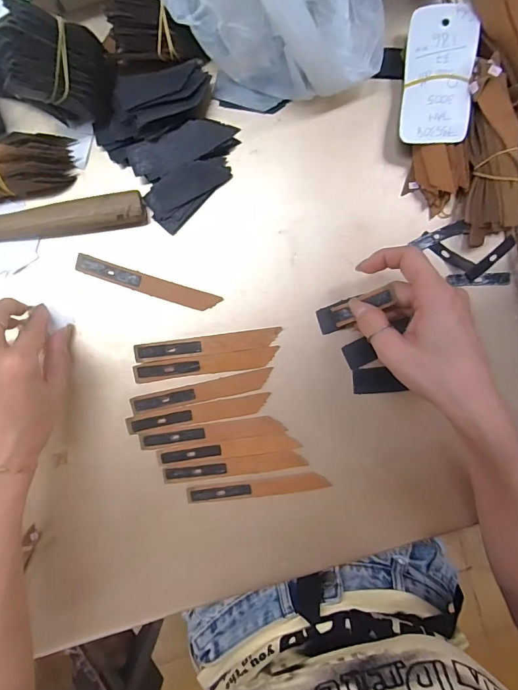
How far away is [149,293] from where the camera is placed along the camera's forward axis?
348 mm

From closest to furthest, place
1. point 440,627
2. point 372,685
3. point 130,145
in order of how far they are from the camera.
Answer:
point 372,685 < point 130,145 < point 440,627

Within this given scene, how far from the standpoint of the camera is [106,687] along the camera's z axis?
568 mm

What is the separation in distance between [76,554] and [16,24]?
0.41 metres

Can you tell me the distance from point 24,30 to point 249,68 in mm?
159

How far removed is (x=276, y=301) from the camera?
352mm

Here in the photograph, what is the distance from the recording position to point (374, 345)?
29.9cm

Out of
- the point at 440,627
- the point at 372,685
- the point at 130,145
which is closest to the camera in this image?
the point at 372,685

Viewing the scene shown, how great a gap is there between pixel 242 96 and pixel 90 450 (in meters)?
0.33

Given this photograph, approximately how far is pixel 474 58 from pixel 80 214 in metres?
0.34

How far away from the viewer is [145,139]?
1.083 ft

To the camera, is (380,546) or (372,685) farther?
(380,546)

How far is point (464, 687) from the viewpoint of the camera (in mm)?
223

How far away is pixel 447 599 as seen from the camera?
42.4 centimetres

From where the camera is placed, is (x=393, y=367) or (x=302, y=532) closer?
(x=393, y=367)

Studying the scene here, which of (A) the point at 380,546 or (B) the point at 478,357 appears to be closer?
(B) the point at 478,357

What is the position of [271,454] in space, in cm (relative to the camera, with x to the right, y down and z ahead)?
(1.1, 9.9, 35.0)

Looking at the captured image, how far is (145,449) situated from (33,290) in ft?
0.56

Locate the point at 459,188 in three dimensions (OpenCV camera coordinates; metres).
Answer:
(0.167, -0.130, 0.341)

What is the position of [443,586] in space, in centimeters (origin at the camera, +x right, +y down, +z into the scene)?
(20.2, 26.6, 42.3)

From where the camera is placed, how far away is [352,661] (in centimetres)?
25.2

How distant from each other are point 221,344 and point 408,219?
196mm

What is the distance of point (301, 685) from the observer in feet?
0.80
